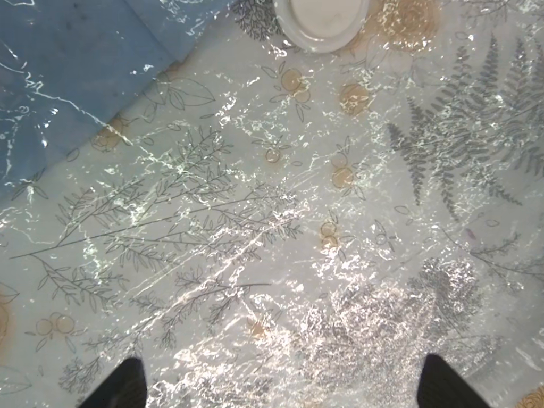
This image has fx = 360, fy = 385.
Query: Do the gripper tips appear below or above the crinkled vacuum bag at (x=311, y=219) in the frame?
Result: In the frame, the gripper tips are below the crinkled vacuum bag at (x=311, y=219).
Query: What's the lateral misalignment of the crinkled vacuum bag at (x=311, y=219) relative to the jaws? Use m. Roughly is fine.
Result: Should be 0.02 metres to the right.
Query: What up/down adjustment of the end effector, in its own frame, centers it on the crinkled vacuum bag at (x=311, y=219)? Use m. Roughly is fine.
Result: You'd move 0.03 metres down.
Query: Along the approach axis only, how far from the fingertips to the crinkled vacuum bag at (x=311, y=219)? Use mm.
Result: About 111 millimetres, forward only.
